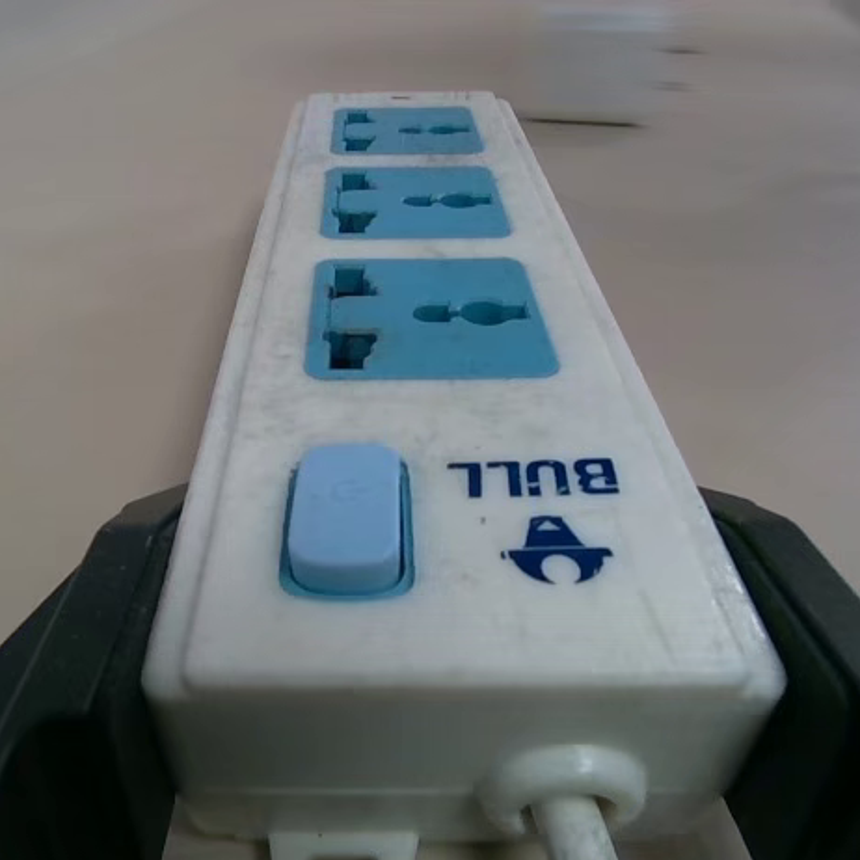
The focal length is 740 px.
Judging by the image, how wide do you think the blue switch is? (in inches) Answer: I'd say 0.4 inches.
